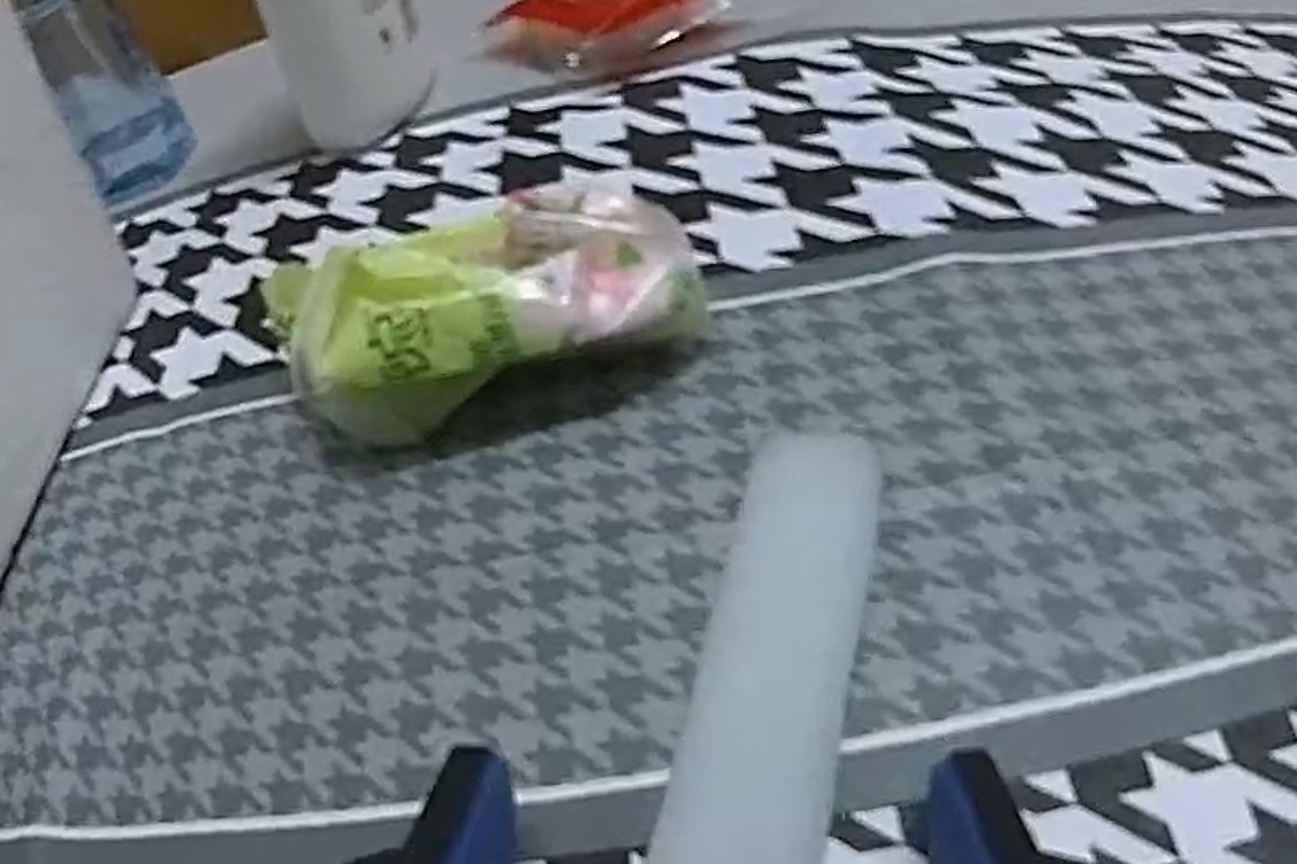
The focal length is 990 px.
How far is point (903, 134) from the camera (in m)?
0.240
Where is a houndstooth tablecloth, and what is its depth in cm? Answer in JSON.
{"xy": [1281, 420], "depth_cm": 16.3}
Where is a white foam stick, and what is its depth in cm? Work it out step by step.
Pixel: (758, 758)
Opposite edges: (669, 772), (834, 815)
Span in the image = √((834 - 669)² + (815 - 772)²) = 171 px
True span ≈ 2.3 cm
Distance from the camera = focal length · true span / span in the image = 990 · 2.3 / 171 = 13.3 cm
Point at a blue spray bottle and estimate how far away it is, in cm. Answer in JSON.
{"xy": [90, 66], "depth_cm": 27.4}
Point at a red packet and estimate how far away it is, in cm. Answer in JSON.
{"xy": [621, 2], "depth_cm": 27.5}
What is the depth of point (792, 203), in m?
0.227
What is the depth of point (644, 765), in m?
0.139
